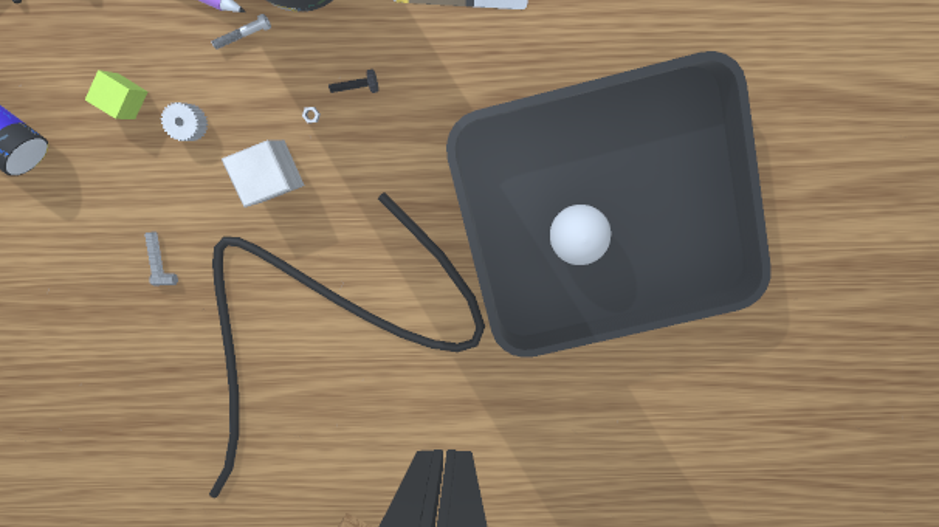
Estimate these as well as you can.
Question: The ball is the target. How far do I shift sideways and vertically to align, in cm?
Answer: right 6.7 centimeters / up 0.8 centimeters

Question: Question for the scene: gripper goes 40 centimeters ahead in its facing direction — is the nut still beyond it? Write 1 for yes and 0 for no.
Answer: 0

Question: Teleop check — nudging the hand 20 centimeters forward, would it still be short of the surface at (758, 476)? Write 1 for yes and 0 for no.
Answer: 1

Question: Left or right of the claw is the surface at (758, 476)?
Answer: right

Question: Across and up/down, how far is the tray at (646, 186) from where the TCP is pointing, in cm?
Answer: right 11.6 centimeters / up 3.4 centimeters

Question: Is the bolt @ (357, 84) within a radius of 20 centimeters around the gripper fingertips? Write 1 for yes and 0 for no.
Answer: 0

